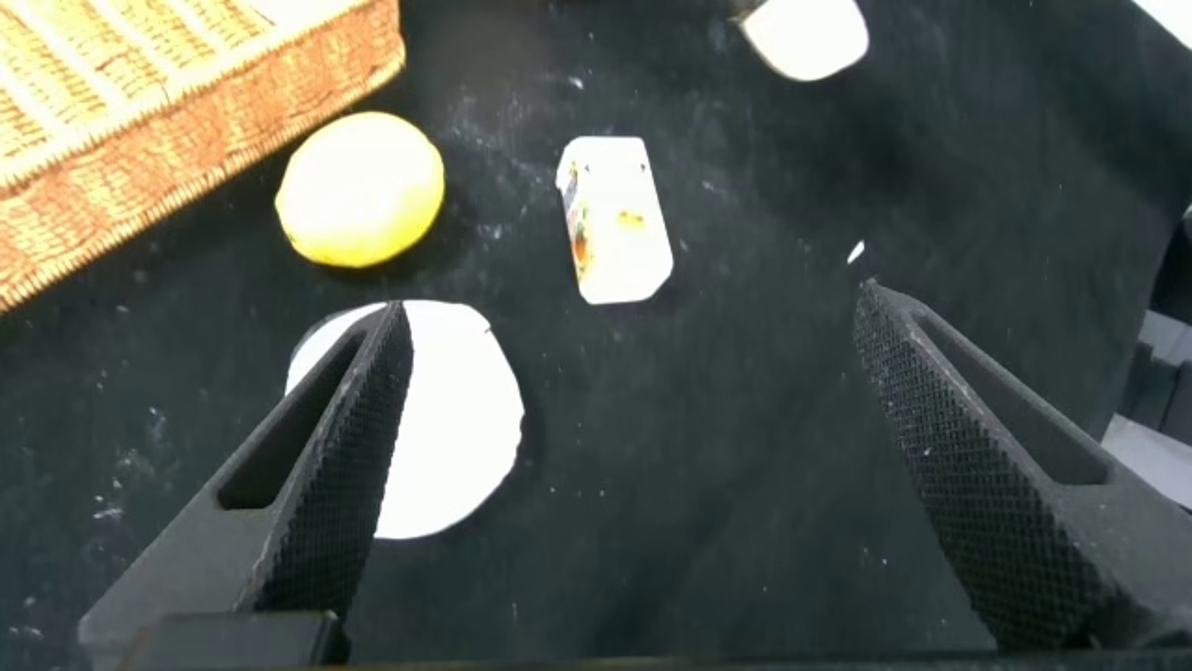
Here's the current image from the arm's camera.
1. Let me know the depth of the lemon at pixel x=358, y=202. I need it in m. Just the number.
0.268
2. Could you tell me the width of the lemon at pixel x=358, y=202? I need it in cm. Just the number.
7.8
